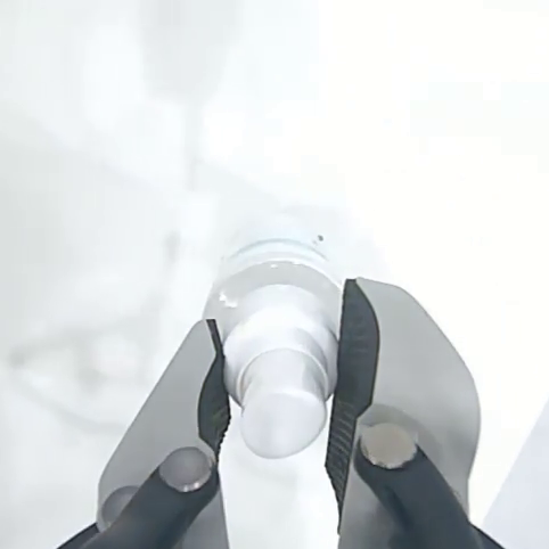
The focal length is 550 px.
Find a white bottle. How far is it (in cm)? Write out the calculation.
Position in the image: (276, 294)
Endpoints: (225, 352), (338, 321)
Size in pixels = √((338 − 225)² + (352 − 321)²) = 117 px
Actual size ≈ 2.4 cm
Depth = focal length × actual size ÷ size in pixels = 550 × 2.4 ÷ 117 = 11.3 cm
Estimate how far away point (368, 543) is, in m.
0.087
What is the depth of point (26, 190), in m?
0.230
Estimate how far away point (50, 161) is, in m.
0.227
